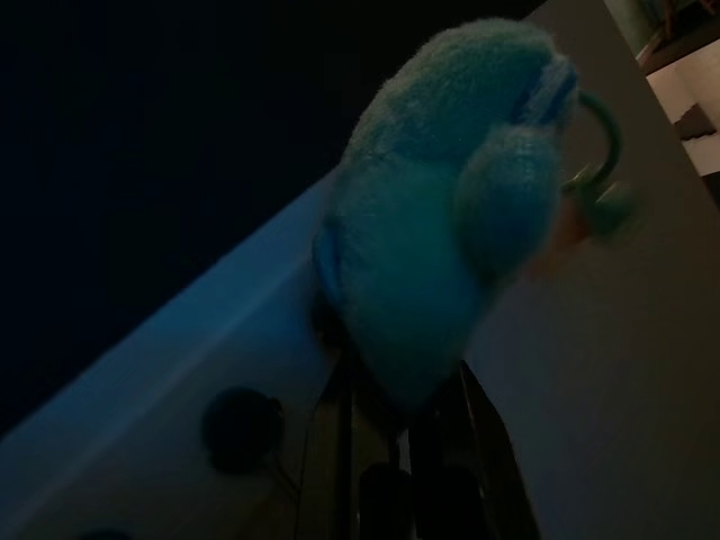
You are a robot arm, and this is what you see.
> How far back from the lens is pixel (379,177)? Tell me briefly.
The camera sees pixel (379,177) at a depth of 8.2 cm.
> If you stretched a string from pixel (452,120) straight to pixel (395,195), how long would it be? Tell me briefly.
As the crow flies, pixel (452,120) to pixel (395,195) is 1.8 cm.
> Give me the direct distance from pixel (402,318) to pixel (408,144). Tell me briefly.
distance from pixel (402,318) to pixel (408,144) is roughly 3.3 cm
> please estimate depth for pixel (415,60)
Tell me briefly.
The range from the camera to pixel (415,60) is 9.5 cm.
